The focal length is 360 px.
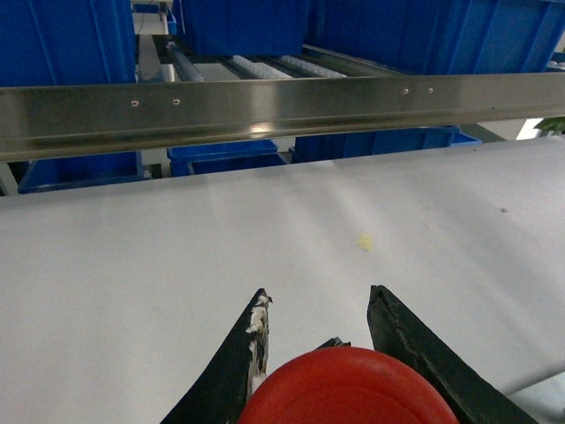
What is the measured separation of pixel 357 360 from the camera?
6.4 centimetres

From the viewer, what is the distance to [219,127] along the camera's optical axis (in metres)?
0.572

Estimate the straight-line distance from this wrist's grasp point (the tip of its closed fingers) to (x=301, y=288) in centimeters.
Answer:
37.4

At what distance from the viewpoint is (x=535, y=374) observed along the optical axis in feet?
1.334

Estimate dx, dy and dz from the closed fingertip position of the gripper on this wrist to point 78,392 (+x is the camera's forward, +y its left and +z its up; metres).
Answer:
(0.244, 0.215, -0.144)

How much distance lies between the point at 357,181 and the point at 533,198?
351 millimetres

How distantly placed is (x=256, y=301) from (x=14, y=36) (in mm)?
522

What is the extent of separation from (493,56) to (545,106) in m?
0.209

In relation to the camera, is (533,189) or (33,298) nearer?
(33,298)

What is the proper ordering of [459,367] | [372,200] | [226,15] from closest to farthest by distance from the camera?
[459,367]
[372,200]
[226,15]

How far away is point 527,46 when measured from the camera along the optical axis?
28.87 inches

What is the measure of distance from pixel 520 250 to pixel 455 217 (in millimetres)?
110

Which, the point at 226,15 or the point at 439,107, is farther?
the point at 226,15

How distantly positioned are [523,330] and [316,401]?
0.499 metres

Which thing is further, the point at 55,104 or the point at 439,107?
the point at 439,107

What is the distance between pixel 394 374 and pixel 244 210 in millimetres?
523

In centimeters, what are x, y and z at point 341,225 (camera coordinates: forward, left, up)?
(57.6, -7.9, -0.8)

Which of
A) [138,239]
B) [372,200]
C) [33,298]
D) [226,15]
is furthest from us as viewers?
[226,15]

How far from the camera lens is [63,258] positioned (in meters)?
0.470

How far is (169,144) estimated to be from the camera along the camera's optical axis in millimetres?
557

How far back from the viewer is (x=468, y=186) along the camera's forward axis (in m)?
0.709

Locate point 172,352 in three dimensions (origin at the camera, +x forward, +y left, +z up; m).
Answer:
(0.384, 0.128, -0.141)

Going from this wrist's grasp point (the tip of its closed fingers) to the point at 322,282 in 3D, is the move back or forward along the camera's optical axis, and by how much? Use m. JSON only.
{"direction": "forward", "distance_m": 0.380}

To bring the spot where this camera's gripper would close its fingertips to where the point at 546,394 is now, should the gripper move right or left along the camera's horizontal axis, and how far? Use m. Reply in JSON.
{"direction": "right", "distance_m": 0.259}

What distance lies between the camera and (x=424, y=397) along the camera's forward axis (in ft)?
0.233

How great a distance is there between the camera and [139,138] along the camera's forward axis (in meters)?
0.536

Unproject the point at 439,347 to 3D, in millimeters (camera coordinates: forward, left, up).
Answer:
(74, -30, -26)
